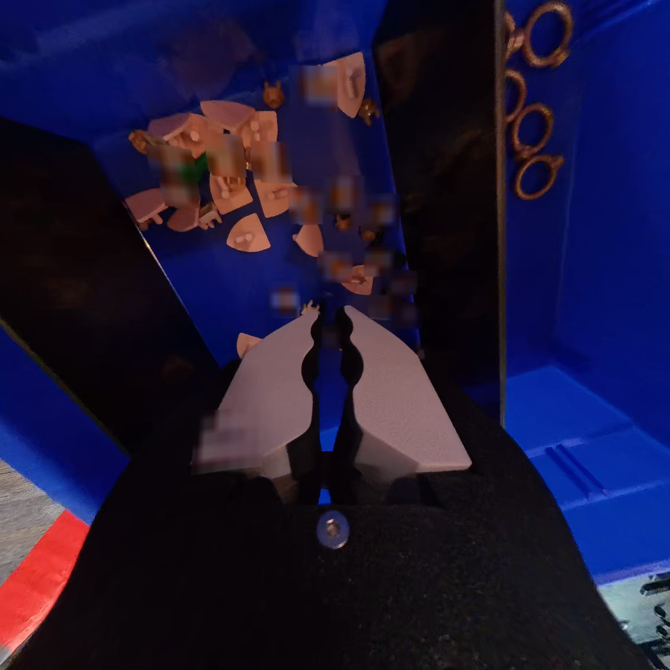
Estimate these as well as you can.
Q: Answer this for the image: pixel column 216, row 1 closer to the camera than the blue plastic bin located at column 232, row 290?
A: Yes.
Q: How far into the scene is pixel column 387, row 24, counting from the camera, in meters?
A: Estimated at 0.092 m.
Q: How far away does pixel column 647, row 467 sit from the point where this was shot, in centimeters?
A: Around 13.0 cm.
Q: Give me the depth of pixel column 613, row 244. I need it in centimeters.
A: 13.4 cm from the camera.
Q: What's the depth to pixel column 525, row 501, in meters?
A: It's roughly 0.057 m from the lens.
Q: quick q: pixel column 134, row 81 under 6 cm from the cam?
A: No.
